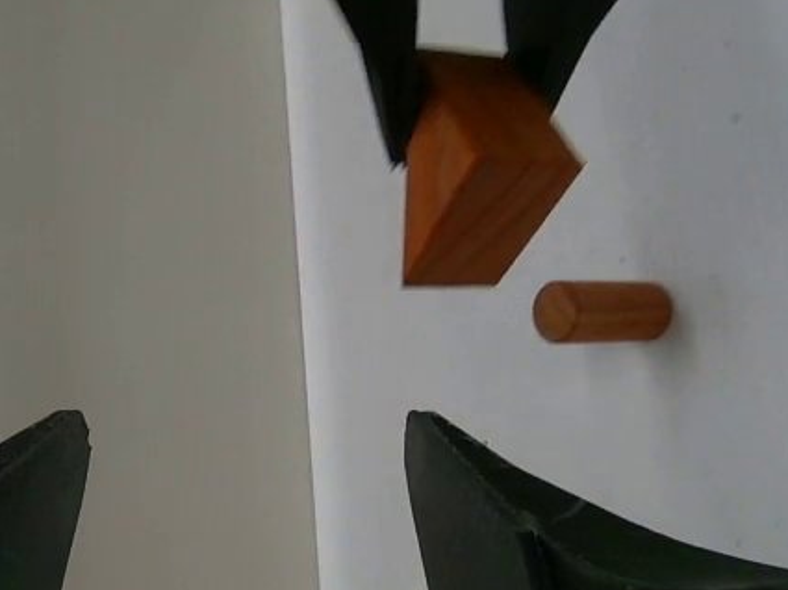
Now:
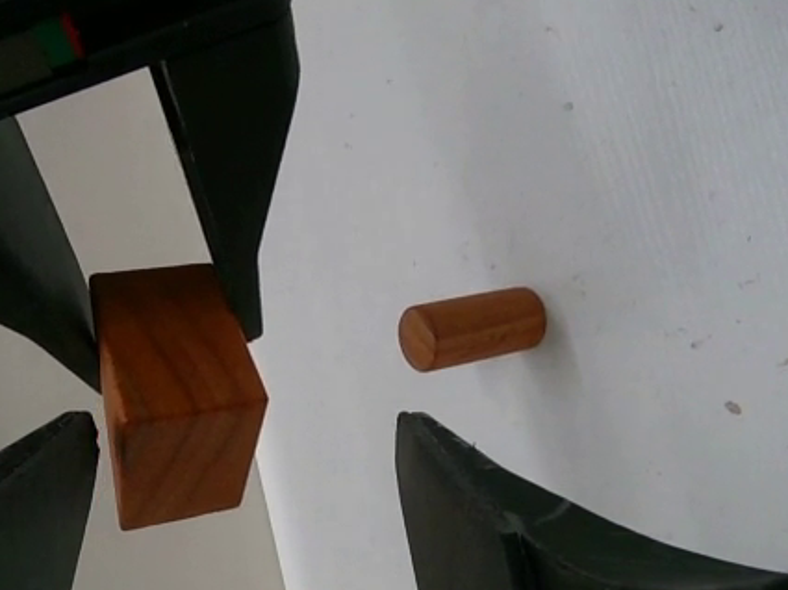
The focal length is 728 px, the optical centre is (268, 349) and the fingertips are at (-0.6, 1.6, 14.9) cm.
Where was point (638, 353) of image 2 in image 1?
[768, 352]
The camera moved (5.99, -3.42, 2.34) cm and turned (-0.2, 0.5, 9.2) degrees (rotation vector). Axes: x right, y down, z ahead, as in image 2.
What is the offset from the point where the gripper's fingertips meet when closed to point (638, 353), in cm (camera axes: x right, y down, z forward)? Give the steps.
In image 1: (768, 352)
Lens distortion: small
Corrected for the turn = (768, 352) rotated by (0.2, -0.5, -9.2) degrees = (753, 270)
Shift in x = 753 - 638 = 115 px
Pixels from centre = 753 - 268 = 485 px
Depth = (focal length * move right - pixels from centre * move ahead) / shift = (728 * 5.99 - 485 * 2.34) / 115 = (4360.72 - 1134.9) / 115 = 3225.82 / 115 = 28.1 cm
Right of the camera = (x - centre x) * depth / focal length = (638 - 268) * 28.1 / 728 = 14.3 cm
Down from the camera = (y - centre y) * depth / focal length = (353 - 349) * 28.1 / 728 = 0.2 cm
From the fingertips = (right, down, depth) - fingertips = (14.3, 0.2, 28.1) - (-0.6, 1.6, 14.9) = (14.9, -1.4, 13.2) cm
Between the fingers? no
